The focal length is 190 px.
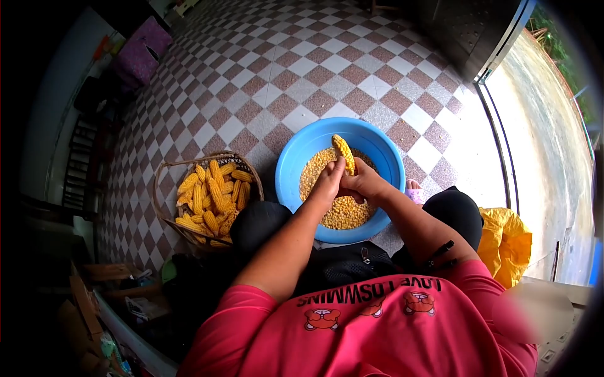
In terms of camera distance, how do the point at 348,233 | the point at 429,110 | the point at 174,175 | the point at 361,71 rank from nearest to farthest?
the point at 348,233 < the point at 429,110 < the point at 361,71 < the point at 174,175

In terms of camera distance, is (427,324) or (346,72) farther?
(346,72)

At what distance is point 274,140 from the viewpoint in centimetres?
89.8

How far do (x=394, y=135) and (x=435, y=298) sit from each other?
0.79 meters

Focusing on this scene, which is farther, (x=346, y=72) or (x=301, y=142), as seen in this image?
(x=346, y=72)

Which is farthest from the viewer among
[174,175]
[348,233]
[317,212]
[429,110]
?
[174,175]

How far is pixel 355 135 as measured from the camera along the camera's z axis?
2.385 ft

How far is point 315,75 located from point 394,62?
473mm

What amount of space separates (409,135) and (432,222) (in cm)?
64.8

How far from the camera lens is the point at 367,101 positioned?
33.66 inches

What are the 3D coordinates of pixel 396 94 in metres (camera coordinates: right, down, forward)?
(0.430, -0.511, 0.834)

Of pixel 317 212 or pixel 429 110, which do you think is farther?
pixel 429 110

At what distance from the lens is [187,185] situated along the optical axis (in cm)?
76.1

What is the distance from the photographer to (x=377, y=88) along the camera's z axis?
33.29 inches

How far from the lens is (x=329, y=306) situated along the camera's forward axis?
0.676 ft

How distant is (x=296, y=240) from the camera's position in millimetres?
341

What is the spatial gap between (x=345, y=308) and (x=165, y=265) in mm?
735

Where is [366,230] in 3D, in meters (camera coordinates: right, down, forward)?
(0.189, 0.132, 0.660)

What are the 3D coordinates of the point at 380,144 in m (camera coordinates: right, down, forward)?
(0.250, -0.180, 0.666)

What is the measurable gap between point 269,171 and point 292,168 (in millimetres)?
189

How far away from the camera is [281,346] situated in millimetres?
148

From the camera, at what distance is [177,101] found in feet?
3.58

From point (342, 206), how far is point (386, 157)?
24.7 cm
